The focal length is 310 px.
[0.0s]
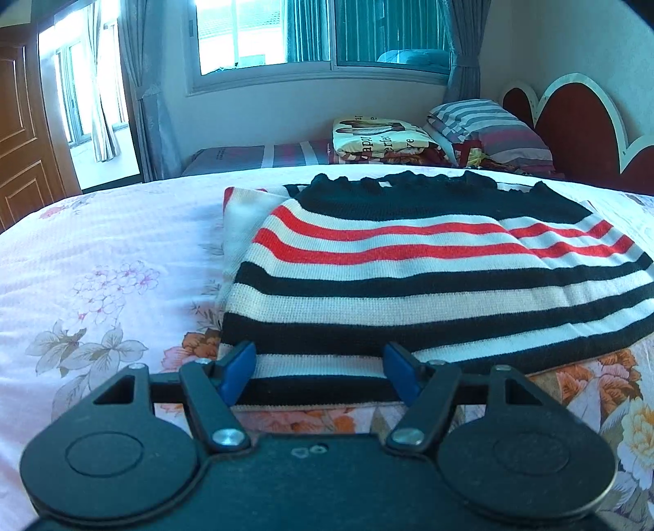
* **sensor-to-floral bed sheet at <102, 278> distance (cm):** 22.8
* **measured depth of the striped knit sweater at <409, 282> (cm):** 20.0
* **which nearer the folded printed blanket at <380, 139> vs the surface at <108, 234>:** surface at <108, 234>
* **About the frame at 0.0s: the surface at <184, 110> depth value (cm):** 145.1
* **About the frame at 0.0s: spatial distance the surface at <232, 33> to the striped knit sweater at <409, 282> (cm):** 197.7
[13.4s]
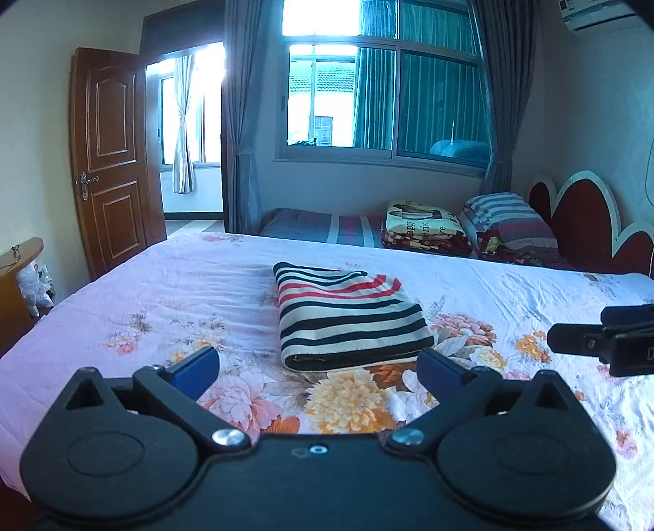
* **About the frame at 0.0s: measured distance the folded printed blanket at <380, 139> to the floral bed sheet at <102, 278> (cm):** 119.4
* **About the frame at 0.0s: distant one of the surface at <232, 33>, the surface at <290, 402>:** surface at <232, 33>
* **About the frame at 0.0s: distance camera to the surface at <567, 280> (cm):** 19.7
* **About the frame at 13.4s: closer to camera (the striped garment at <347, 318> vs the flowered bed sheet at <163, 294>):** striped garment
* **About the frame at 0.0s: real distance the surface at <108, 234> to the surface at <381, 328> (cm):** 32.7
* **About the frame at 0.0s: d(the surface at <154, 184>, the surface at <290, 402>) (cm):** 43.9
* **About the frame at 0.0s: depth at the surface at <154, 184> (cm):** 42.7
